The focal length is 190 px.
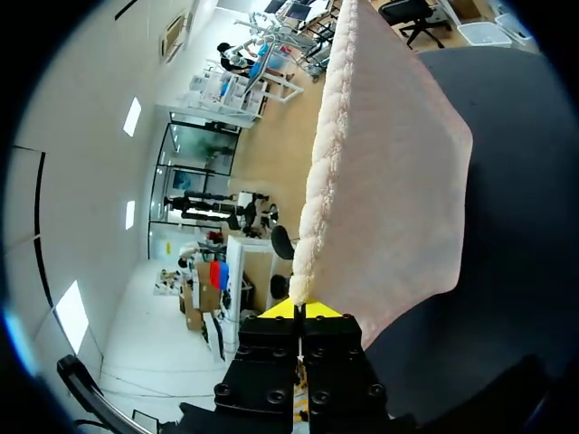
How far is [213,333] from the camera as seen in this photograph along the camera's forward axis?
147.4cm

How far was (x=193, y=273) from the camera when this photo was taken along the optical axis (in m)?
2.367

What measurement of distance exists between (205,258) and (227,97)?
3124 millimetres

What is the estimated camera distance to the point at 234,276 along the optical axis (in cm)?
153.5

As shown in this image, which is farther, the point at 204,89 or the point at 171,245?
the point at 171,245

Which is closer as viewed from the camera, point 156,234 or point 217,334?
point 217,334

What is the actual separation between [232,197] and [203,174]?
205.1 cm

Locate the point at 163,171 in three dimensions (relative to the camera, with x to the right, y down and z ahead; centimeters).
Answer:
(-306.7, -120.8, 349.6)

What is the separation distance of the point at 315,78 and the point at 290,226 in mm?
1999

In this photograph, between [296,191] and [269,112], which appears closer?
[296,191]

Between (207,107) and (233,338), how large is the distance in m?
3.724

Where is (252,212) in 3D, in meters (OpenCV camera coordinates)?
(-0.576, -0.144, 2.453)

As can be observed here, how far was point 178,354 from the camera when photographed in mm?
1516

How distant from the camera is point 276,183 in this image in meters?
2.539

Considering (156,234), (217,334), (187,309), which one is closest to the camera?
(217,334)

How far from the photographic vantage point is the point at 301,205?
2044 millimetres

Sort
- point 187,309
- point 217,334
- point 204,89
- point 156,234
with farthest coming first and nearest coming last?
1. point 156,234
2. point 204,89
3. point 187,309
4. point 217,334

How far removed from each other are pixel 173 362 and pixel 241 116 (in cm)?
423.8

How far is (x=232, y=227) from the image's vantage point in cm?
234.4

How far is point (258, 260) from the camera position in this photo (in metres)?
2.686

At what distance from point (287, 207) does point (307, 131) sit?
94.6 centimetres

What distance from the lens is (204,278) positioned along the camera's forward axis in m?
2.349

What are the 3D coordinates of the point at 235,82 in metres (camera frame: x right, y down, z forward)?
(-1.187, -2.732, 2.823)
